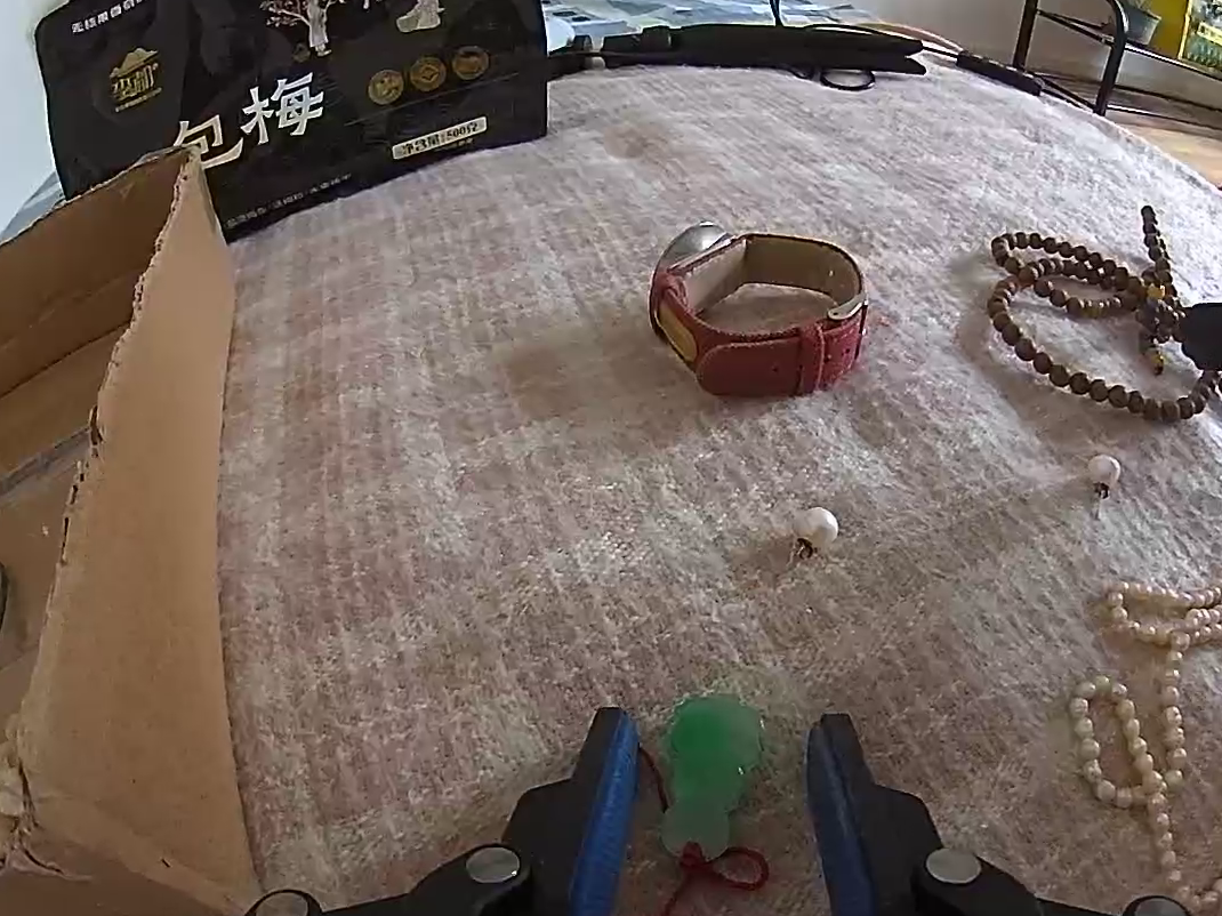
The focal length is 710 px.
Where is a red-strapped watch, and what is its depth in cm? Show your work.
Position in the image: (702, 263)
Edge pixels: (650, 299), (863, 331)
Size in pixels = √((863 - 650)² + (331 - 299)²) = 215 px
Real size ≈ 5.7 cm
Depth = focal length × real size / size in pixels = 710 × 5.7 / 215 = 18.8 cm
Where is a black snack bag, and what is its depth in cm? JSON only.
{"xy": [322, 47], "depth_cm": 21.2}
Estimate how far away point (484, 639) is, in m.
0.134
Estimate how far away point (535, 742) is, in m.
0.122
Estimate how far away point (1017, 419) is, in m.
0.178
